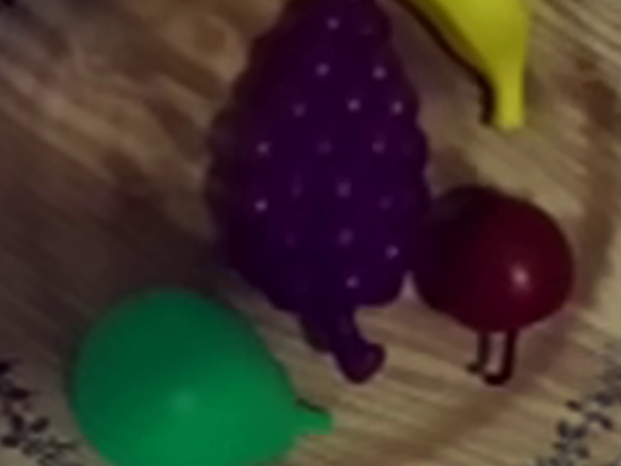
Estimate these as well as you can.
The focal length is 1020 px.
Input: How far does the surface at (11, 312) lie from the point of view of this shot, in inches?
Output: 14.4 in
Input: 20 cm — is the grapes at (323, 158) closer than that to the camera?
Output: no
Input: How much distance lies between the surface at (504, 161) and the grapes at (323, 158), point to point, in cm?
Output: 9.0 cm
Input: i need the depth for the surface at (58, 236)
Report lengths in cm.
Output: 37.0 cm
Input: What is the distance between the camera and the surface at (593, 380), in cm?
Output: 38.9 cm
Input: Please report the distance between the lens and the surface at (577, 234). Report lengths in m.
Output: 0.388 m
